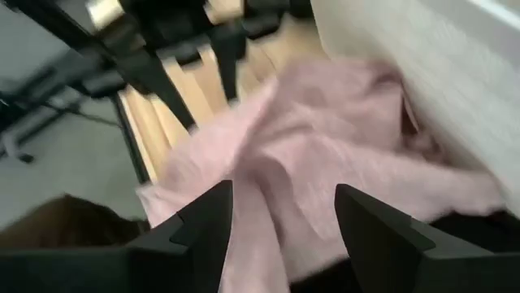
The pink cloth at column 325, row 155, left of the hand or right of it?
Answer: Right
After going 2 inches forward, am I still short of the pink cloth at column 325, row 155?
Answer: Yes
